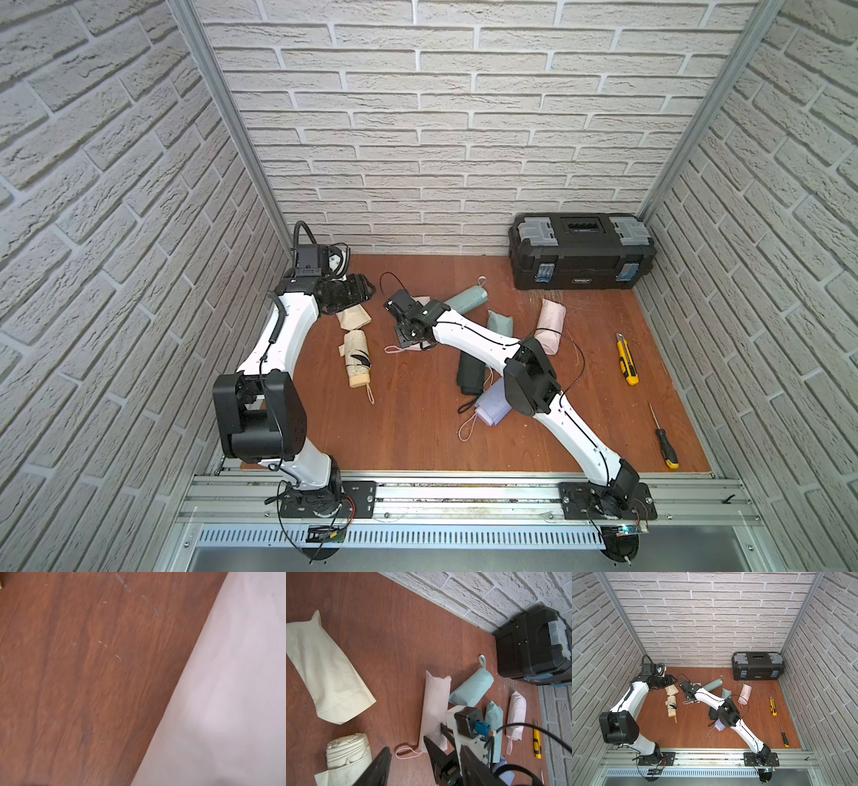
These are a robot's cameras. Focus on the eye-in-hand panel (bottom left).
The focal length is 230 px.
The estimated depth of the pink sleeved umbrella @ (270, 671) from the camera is 9 cm.
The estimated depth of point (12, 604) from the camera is 14 cm.
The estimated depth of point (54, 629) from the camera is 14 cm.
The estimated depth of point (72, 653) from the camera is 13 cm.
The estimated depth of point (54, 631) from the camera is 14 cm.
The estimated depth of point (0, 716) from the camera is 14 cm.
